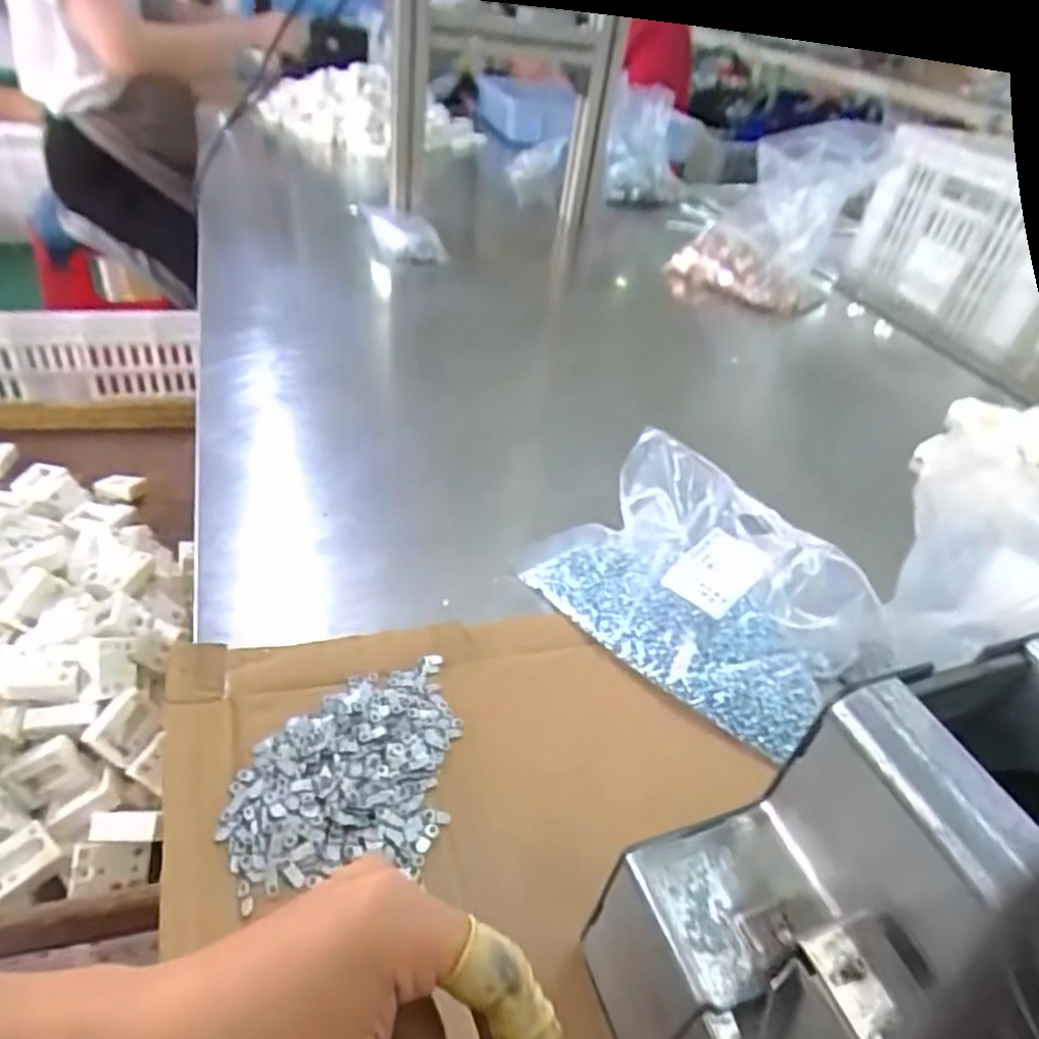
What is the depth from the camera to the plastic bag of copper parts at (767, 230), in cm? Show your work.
Edges: (847, 120), (727, 298)
True size parallel to the image plane ≈ 25.3 cm
Apparent size = √((847 - 727)² + (298 - 120)²) = 215 px
Focal length ≈ 710 px
Distance from the camera = focal length · true size / apparent size = 710 · 25.3 / 215 = 83.5 cm
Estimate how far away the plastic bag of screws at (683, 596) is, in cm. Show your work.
Edges: (624, 461), (891, 663)
True size parallel to the image plane ≈ 19.7 cm
Apparent size = √((891 - 624)² + (663 - 461)²) = 335 px
Distance from the camera = focal length · true size / apparent size = 710 · 19.7 / 335 = 41.8 cm
